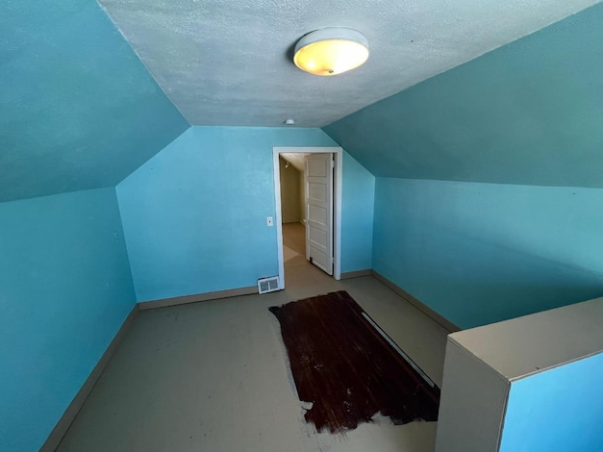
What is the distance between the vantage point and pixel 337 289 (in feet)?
11.4

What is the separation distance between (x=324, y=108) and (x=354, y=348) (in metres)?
2.26

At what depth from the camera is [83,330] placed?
76.4 inches

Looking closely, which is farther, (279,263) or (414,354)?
(279,263)

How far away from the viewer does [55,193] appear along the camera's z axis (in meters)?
1.78

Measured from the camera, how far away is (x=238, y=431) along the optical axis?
161 centimetres

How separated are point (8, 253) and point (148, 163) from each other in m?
1.66

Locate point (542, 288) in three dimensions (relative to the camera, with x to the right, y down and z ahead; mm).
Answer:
(1722, 442, 1739)

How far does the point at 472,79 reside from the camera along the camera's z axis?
4.43 ft

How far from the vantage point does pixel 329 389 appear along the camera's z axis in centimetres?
190

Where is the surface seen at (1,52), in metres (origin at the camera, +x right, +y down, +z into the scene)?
(-0.89, -0.51, 0.73)

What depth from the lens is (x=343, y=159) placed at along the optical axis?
345 centimetres

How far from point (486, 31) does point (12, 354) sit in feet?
9.16

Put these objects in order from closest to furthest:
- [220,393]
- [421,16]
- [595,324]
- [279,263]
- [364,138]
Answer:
[421,16], [595,324], [220,393], [364,138], [279,263]

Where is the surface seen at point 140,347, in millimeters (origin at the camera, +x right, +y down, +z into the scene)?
(-1582, 1199, 2428)

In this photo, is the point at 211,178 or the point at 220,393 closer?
the point at 220,393

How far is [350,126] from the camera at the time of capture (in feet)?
8.79

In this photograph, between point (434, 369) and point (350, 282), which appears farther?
point (350, 282)

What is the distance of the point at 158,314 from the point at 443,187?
3542 mm

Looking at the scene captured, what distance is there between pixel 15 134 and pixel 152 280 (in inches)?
92.9

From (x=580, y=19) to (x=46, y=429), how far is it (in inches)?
130

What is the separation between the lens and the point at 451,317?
252 centimetres

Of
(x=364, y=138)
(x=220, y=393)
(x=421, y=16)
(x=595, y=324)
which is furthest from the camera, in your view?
(x=364, y=138)
